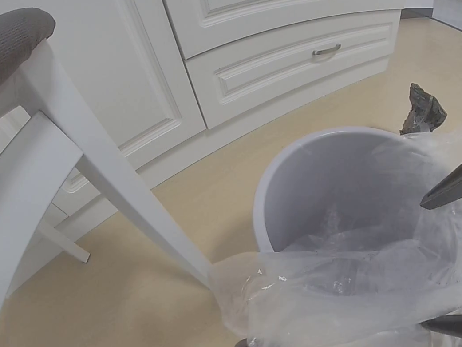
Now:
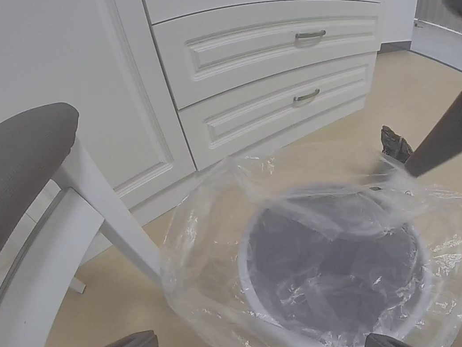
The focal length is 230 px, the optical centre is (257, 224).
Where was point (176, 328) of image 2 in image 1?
[184, 298]
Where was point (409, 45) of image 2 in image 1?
[431, 12]
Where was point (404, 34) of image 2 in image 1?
[426, 1]
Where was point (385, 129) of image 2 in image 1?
[414, 86]
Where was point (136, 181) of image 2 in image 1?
[140, 140]
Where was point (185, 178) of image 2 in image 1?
[194, 136]
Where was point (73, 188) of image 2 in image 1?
[42, 111]
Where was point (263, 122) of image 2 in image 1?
[279, 77]
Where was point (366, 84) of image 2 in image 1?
[389, 44]
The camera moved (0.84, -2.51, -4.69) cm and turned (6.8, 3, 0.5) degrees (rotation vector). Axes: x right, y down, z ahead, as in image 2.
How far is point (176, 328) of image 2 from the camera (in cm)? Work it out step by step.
Same point in image 1: (184, 298)
Lens distortion: too large to triangulate
Estimated depth ~ 44.0 cm
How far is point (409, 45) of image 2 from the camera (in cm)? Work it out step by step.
Same point in image 1: (431, 12)
Lens distortion: too large to triangulate
Estimated depth ~ 163.3 cm
